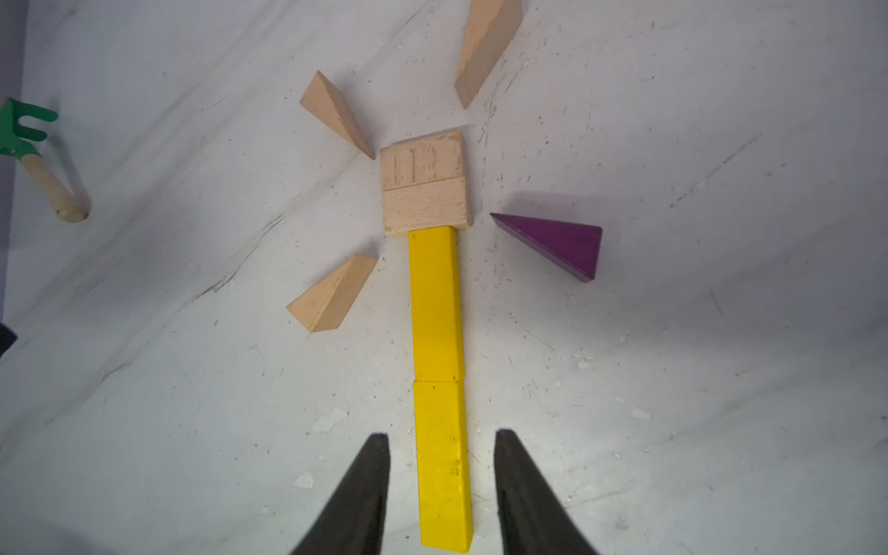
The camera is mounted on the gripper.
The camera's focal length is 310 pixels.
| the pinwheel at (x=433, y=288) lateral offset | 6 millimeters to the left |
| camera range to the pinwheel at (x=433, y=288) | 208 millimeters |
